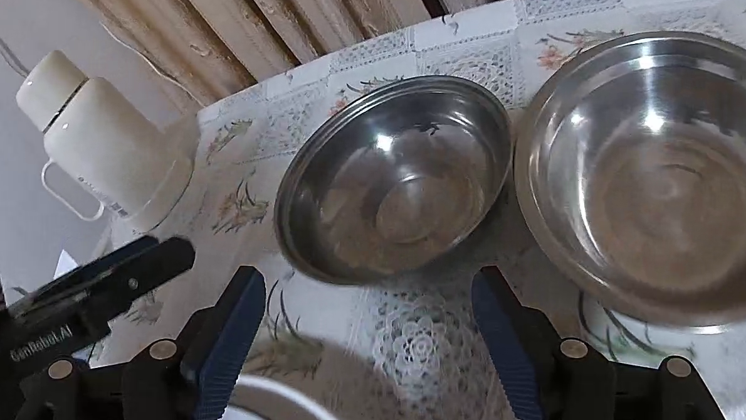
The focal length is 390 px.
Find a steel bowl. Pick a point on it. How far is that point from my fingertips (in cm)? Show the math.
Where the fingertips would meet: pixel (374, 277), depth ~ 12.9 cm
Steel bowl: pixel (398, 177), depth ~ 26.5 cm
Ahead = object depth - fingertip depth = 26.5 - 12.9 = 13.6 cm
Right of the fingertips ~ 1.8 cm
Down from the fingertips ~ -3.2 cm
Total distance = sqrt(ahead**2 + right**2 + down**2) = sqrt(13.6**2 + 1.8**2 + (-3.2)**2) = 14.1 cm
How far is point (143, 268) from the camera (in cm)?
15.8
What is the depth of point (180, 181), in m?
0.441
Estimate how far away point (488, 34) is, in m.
0.323
